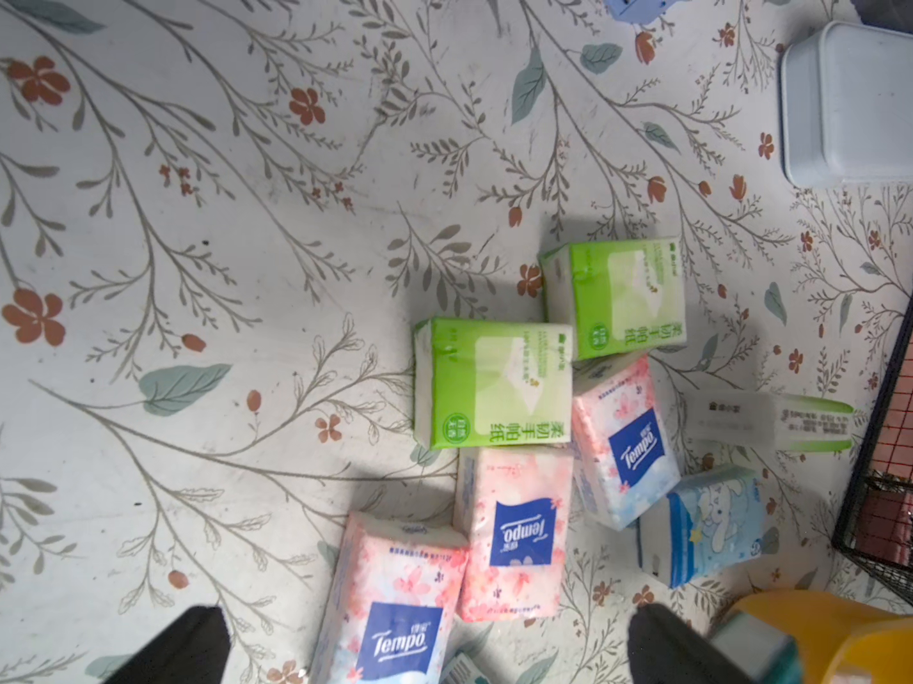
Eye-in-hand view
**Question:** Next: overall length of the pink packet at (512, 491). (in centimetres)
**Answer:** 7.3 cm

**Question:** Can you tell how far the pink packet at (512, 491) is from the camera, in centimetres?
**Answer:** 19.3 cm

